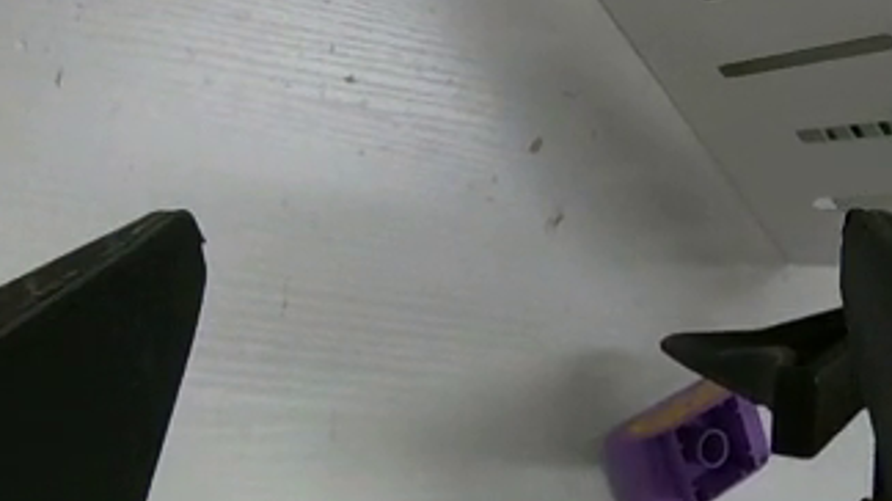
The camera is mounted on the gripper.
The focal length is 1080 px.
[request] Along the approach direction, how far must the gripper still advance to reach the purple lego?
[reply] Roughly 64 mm ahead of the tips.
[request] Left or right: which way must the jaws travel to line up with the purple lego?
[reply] For the purple lego, it's right.
